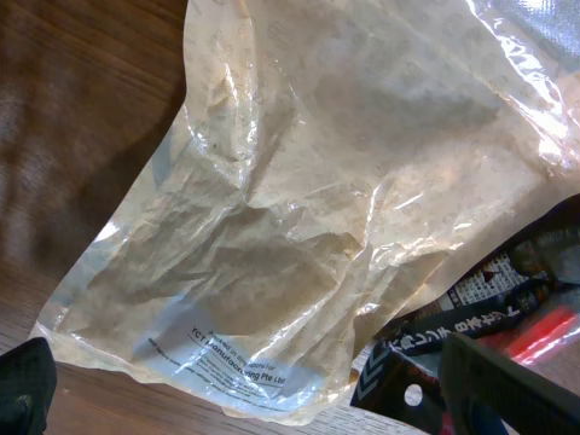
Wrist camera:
Q: Quick one: lateral offset from the jaws to the bag @ [392, 126]? Use cm. Use a full sentence.
A: To line the gripper up with the bag @ [392, 126], it needs to move 5.5 centimetres to the right.
Q: Tell me how much farther the gripper must advance to line up with the bag @ [392, 126]. Use cm. Use a full sentence.
A: The axial distance from the jaws to the bag @ [392, 126] is 8.0 centimetres.
Q: In the gripper's camera frame: up or down to point at the bag @ [392, 126]? Use a full sentence.
A: Seen from the hand camera, aiming at the bag @ [392, 126] calls for a shift up.
